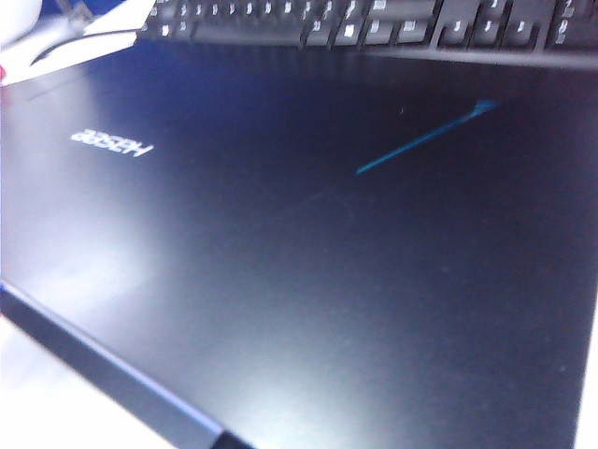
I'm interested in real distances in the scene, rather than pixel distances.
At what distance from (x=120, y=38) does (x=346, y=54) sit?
0.924ft

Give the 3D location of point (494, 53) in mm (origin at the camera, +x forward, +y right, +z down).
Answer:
(263, 117, -104)

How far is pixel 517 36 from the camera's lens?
0.26 metres

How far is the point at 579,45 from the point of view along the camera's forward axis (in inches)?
9.51

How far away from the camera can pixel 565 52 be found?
24.4 cm

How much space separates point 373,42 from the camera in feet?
0.97

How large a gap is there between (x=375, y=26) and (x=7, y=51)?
0.49 m

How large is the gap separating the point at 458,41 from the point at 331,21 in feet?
0.32

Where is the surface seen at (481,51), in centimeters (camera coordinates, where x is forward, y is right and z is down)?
(26.7, 11.1, -10.7)

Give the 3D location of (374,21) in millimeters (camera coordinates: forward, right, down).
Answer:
(302, 49, -142)

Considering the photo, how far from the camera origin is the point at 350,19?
312 millimetres

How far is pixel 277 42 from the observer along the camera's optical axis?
33.3cm

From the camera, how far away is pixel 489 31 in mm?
267

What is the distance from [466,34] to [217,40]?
20.1 centimetres

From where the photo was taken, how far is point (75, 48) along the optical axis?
472mm

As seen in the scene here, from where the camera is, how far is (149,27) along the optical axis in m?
0.41

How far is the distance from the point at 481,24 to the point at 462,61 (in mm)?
30

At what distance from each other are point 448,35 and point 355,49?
0.06 m
